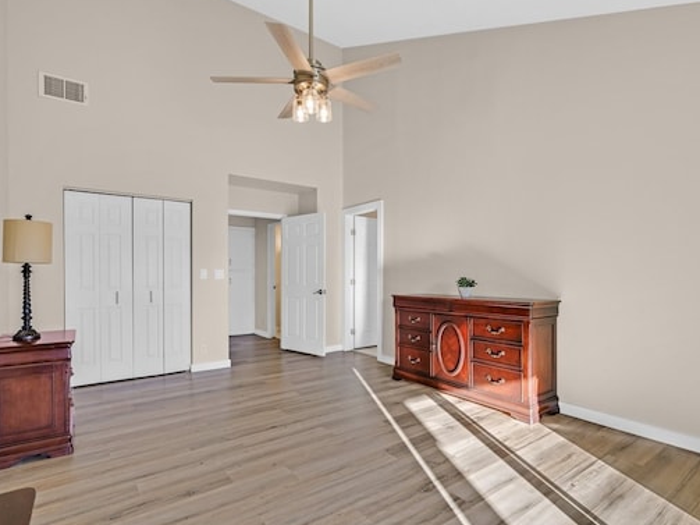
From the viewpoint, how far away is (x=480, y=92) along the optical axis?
177 inches

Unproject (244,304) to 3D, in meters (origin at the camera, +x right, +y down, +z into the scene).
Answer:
(-2.07, 0.83, 8.27)

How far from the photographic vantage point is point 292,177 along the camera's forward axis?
19.8 ft

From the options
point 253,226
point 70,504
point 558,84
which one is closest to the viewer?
point 70,504

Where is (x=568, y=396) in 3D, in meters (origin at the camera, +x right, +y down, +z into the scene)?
(1.94, 1.19, 3.67)

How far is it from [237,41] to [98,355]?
4.21m

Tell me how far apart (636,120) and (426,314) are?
2466mm

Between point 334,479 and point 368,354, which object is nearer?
point 334,479

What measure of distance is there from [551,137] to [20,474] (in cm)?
481

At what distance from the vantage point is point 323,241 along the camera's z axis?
241 inches

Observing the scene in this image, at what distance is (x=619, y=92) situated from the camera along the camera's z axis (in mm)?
3403

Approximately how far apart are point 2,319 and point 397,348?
385 centimetres

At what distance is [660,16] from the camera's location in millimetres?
3183

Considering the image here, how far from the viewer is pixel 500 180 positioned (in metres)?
4.30

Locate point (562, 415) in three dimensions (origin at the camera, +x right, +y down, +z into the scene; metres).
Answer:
(1.88, 1.36, 3.65)

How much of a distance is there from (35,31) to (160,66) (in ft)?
3.83

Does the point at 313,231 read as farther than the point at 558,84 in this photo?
Yes

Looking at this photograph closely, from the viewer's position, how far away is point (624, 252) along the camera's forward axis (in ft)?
10.9

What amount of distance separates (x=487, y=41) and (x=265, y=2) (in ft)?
9.44

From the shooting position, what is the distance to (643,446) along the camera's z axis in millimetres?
3006

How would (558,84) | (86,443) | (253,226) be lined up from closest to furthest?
(86,443) → (558,84) → (253,226)

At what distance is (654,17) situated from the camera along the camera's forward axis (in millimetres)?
3215

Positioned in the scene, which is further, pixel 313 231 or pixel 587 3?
pixel 313 231
